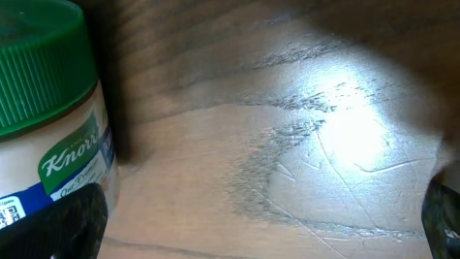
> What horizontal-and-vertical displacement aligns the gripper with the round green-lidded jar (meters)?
0.061 metres left, 0.023 metres up.
